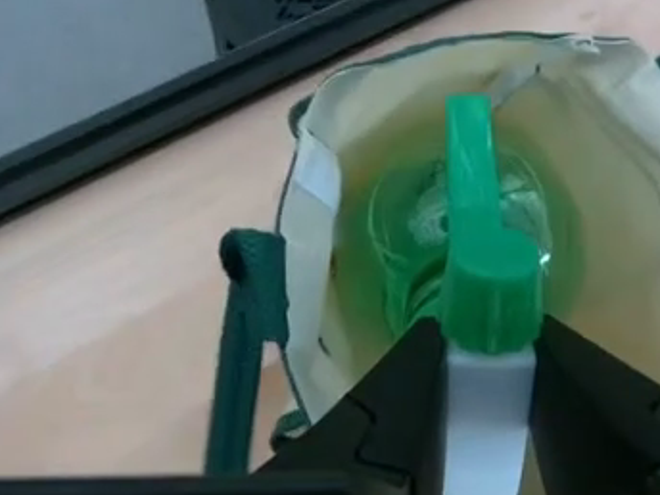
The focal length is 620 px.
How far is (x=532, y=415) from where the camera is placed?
0.093m

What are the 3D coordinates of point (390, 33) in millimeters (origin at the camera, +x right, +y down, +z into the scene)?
(32, -111, 316)

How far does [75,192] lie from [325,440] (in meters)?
0.259

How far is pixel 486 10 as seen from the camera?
0.323 m

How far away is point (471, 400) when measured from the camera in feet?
0.300

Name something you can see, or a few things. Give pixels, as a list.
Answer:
- green-white spray bottle [461, 242]

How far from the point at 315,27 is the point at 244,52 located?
0.037m

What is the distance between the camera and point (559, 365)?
8.1 cm

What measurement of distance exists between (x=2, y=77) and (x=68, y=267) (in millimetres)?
1065

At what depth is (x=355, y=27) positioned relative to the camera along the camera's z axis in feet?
1.004

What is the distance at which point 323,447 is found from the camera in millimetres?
64

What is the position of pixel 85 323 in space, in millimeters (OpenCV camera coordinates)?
(-103, 32, 284)

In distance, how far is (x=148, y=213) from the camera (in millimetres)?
295

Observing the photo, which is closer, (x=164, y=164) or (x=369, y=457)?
(x=369, y=457)

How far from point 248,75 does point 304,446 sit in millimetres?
252

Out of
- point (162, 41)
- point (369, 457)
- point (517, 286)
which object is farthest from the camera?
point (162, 41)

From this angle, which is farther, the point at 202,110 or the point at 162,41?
the point at 162,41

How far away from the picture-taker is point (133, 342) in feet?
0.930
